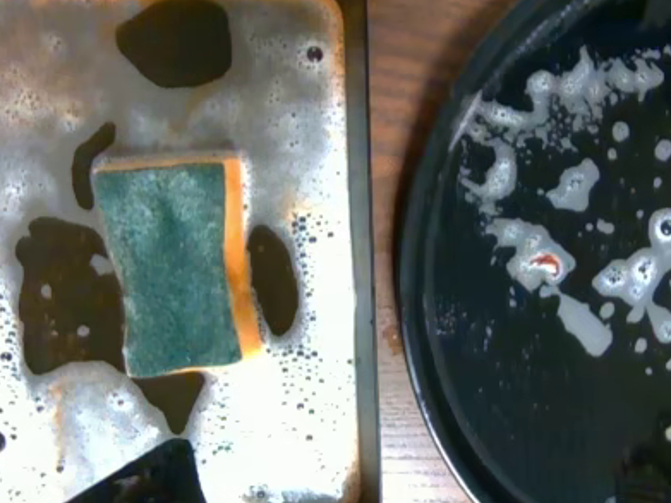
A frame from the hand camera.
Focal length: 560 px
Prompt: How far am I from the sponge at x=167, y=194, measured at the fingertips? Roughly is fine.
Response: roughly 0.18 m

